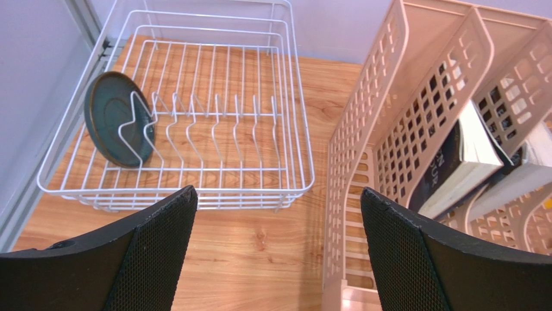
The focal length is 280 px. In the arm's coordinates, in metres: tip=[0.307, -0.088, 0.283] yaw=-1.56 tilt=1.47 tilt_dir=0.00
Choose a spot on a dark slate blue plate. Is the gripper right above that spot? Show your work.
Dark slate blue plate: at (108, 106)
Spot straight below the gripper: (256, 286)
Offset right in the picture ≈ -0.221 m
Offset up in the picture ≈ 0.204 m
Picture right, in the arm's axes = (cos(yaw), sin(yaw)) = (cos(-1.56), sin(-1.56)) = (0.011, -1.000)
Picture up, in the arm's axes = (-sin(yaw), cos(yaw)) = (1.000, 0.011)
Move = offset right × picture right + offset up × picture up = -0.221 × (0.011, -1.000) + 0.204 × (1.000, 0.011) = (0.202, 0.223) m
Goal = tip + move = (0.307, -0.088) + (0.202, 0.223) = (0.509, 0.135) m
Length of the move = √(0.202² + 0.223²) = 0.301 m
Lined up (within 0.02 m)? 0.301 ≥ 0.02, so no
